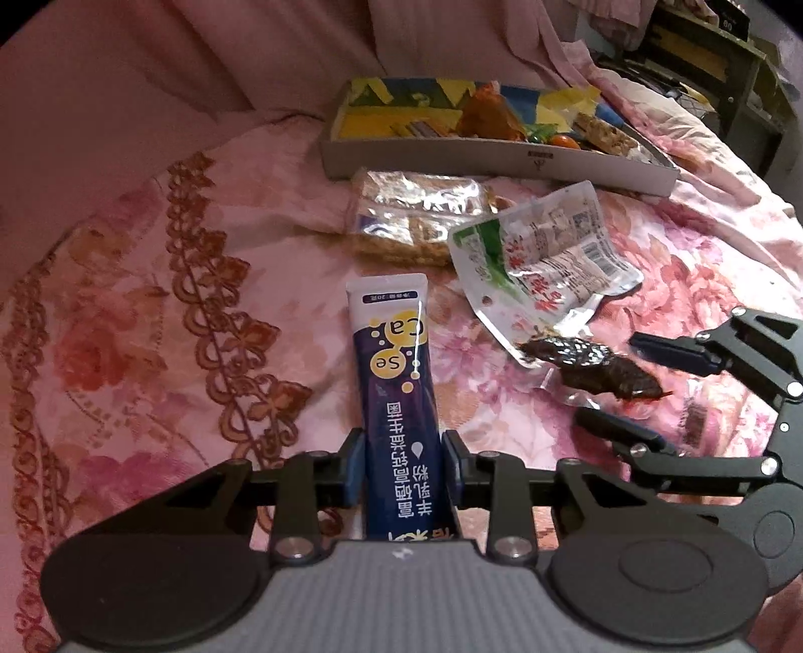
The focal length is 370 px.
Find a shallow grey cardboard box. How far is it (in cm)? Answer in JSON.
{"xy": [492, 161], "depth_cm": 28.1}
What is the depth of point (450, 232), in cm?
20.7
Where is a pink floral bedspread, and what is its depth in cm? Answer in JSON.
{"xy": [151, 322], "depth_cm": 19.0}
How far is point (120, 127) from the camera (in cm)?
28.7
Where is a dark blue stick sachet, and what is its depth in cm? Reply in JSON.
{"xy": [397, 382], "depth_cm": 16.5}
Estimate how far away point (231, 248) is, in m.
0.227
